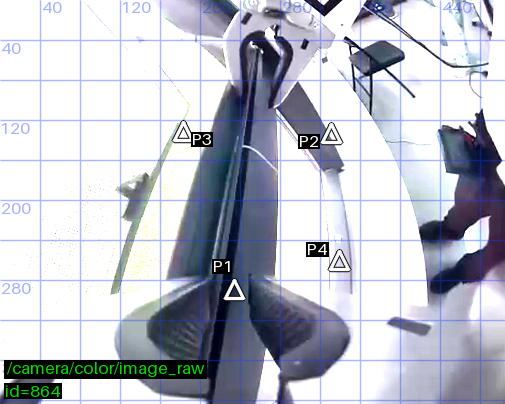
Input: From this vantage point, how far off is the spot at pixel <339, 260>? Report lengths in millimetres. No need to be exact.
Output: roughly 653mm
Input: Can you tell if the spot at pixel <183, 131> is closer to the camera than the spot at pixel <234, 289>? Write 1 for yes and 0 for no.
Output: 0
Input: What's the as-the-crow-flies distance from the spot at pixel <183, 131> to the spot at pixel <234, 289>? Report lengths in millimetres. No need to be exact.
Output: roughly 526mm
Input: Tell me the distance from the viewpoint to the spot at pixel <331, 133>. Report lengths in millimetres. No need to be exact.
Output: roughly 981mm
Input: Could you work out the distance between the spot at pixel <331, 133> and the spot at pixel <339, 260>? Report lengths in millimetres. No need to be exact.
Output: roughly 779mm
